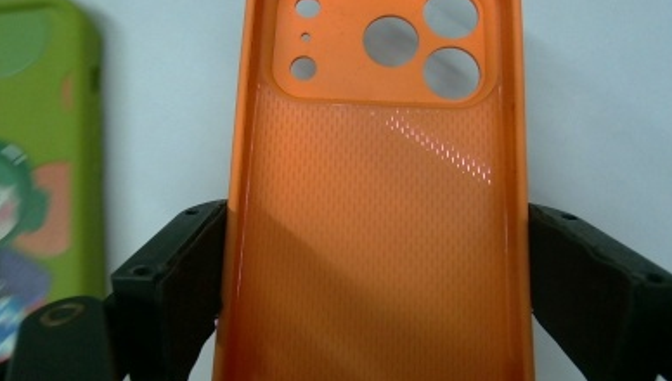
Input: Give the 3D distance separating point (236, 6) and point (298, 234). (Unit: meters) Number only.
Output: 0.102
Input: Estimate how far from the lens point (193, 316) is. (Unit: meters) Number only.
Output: 0.068
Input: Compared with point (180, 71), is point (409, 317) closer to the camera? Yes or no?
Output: Yes
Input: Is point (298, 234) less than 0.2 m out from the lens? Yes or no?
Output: Yes
